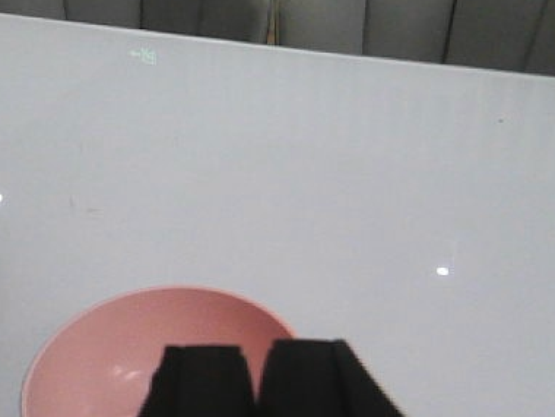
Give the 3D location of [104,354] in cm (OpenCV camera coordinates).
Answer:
(-9.2, 7.7, 37.6)

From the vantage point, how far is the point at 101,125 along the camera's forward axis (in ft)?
2.216

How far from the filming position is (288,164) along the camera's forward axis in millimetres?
621

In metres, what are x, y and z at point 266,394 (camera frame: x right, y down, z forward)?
(-0.002, 0.027, 0.105)

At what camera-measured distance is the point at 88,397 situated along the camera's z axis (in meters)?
0.367

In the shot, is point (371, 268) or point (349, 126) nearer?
point (371, 268)

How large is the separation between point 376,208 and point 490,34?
0.552 metres

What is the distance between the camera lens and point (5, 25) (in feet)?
2.967

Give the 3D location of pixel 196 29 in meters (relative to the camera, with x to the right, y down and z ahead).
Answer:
(-0.126, -0.276, 1.103)

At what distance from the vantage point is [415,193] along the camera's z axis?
584mm

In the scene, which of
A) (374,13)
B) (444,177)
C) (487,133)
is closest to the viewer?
(444,177)

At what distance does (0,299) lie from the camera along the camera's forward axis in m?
0.463

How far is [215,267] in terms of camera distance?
1.635 feet

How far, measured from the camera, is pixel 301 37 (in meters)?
1.010

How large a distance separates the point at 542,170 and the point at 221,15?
1.927ft

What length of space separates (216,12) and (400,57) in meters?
0.280

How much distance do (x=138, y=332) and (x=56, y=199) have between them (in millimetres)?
220

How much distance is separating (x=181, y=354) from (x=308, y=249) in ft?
1.340

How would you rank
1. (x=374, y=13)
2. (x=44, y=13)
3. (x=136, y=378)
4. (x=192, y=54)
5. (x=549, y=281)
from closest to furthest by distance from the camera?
(x=136, y=378) → (x=549, y=281) → (x=192, y=54) → (x=374, y=13) → (x=44, y=13)

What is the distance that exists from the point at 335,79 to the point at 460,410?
455 mm

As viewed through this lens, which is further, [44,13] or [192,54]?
[44,13]

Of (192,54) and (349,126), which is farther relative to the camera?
(192,54)

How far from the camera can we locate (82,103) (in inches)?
28.15
